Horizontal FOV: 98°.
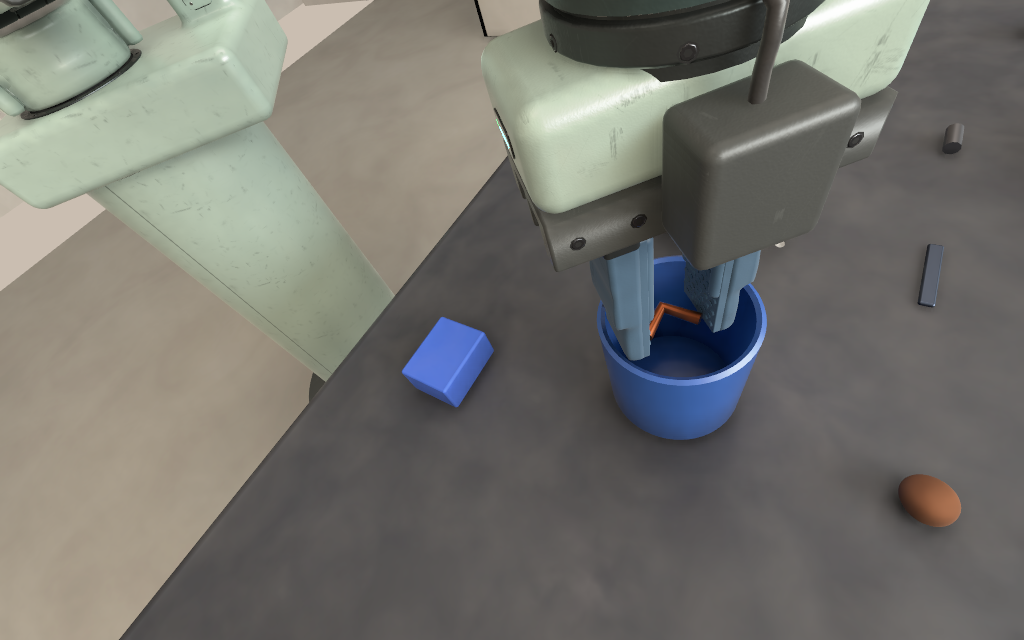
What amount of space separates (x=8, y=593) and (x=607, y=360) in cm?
184.4

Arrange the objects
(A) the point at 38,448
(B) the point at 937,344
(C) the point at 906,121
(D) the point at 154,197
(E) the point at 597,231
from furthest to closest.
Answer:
(A) the point at 38,448, (D) the point at 154,197, (C) the point at 906,121, (B) the point at 937,344, (E) the point at 597,231

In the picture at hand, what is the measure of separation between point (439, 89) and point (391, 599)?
2434 mm

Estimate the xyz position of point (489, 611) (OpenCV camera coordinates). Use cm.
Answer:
(-1.2, 15.0, 22.8)

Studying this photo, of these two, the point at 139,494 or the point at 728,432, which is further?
the point at 139,494

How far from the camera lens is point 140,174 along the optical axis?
1.946 ft

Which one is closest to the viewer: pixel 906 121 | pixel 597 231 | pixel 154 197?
pixel 597 231

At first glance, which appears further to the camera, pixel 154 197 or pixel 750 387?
pixel 154 197

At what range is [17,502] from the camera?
137.2 cm

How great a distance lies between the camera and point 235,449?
127.0cm

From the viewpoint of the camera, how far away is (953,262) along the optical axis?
27.0 cm

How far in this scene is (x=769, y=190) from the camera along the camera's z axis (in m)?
0.095

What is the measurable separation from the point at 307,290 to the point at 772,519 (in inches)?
31.82

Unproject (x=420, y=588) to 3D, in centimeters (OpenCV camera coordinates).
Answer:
(-5.0, 14.7, 24.2)

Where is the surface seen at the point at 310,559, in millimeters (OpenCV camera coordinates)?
(-122, 145, 267)

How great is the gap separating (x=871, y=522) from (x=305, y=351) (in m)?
0.949

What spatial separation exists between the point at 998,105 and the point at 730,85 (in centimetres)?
40.9

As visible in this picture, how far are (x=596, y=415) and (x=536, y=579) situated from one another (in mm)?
96

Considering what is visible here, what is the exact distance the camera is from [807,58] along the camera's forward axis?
0.317ft

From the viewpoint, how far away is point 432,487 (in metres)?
0.274

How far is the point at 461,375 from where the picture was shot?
11.51 inches

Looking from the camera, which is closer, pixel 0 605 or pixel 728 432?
pixel 728 432

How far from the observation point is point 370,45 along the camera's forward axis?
2.890 m
